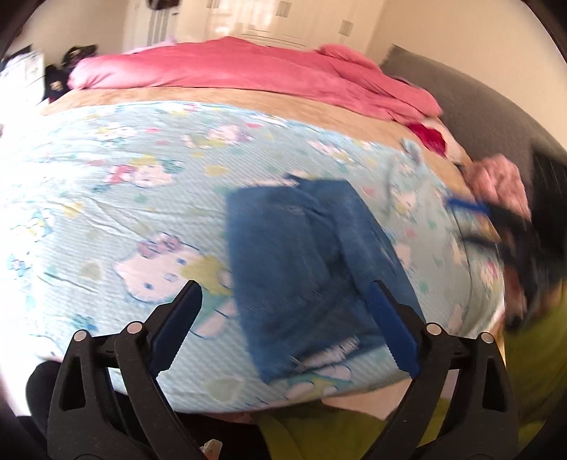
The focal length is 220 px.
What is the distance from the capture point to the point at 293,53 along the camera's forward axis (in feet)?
2.951

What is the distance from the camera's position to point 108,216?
0.199 meters

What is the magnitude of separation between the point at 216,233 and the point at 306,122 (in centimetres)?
42.6

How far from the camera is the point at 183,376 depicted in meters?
0.133

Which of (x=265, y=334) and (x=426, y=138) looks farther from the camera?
(x=426, y=138)

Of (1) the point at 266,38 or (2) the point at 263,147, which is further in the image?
(1) the point at 266,38

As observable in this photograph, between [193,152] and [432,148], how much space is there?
1035mm

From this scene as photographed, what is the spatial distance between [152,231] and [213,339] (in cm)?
13.1

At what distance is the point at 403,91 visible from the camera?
86.9 centimetres

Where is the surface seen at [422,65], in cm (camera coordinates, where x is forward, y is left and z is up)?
(114.9, -115.5, 132.7)

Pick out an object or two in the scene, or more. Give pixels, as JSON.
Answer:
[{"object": "pants", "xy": [304, 262]}]

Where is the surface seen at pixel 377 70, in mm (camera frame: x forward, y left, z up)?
(900, -525, 860)

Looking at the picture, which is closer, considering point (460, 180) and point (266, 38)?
point (460, 180)

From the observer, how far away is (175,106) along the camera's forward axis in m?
0.428

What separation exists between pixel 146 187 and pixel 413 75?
6.535 feet

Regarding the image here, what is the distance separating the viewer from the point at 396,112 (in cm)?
92.2

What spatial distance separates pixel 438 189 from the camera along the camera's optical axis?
0.496 m

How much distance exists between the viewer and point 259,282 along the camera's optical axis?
0.617 ft
